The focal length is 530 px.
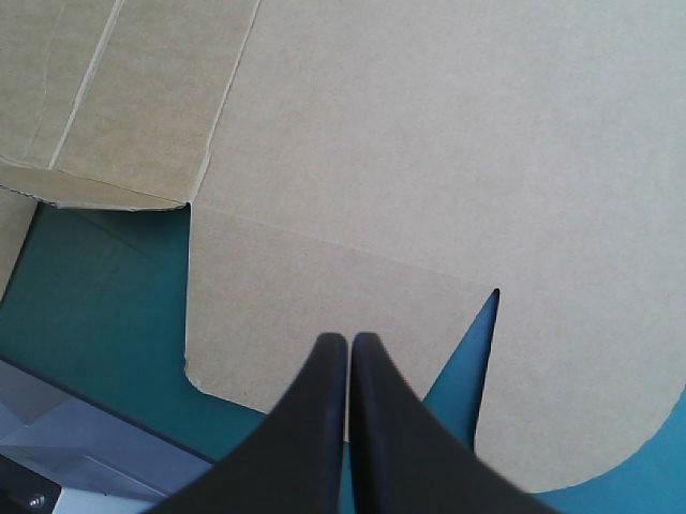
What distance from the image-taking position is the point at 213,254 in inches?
12.20

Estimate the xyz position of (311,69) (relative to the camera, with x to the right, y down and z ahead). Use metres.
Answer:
(-0.019, -0.100, 0.324)

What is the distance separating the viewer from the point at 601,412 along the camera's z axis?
267 mm

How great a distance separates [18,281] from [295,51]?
8.62 inches

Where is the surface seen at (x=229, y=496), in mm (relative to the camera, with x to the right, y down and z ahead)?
(-13, 30, 61)

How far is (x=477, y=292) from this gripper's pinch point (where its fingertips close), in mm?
177

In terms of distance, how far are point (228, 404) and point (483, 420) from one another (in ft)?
0.448

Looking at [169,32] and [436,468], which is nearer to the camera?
[436,468]

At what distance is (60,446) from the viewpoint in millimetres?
304

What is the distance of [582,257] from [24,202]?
13.01 inches

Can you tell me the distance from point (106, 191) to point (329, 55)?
6.11 inches

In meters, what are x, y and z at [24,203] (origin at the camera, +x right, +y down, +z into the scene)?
(-0.198, -0.018, 0.333)

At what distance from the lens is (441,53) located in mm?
315

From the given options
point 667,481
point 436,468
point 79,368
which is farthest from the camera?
point 79,368

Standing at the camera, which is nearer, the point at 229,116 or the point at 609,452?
the point at 609,452

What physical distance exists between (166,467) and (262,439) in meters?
0.254

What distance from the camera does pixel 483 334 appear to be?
28.1 cm

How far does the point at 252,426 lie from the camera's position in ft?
0.950

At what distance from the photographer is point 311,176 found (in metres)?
0.311

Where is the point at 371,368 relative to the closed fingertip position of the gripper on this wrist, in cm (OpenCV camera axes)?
(0.4, -0.6, -2.3)

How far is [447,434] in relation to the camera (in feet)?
0.262

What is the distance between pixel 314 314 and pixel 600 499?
16.9 cm

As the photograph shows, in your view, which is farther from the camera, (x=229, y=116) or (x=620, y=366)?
(x=229, y=116)

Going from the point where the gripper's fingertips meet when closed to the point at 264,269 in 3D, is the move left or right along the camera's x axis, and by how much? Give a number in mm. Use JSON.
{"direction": "left", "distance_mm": 46}

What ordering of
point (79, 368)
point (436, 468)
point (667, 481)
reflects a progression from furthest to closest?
point (79, 368)
point (667, 481)
point (436, 468)

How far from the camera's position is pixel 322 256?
301 millimetres

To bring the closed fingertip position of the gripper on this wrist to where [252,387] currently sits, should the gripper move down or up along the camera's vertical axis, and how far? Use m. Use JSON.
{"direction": "down", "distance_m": 0.053}
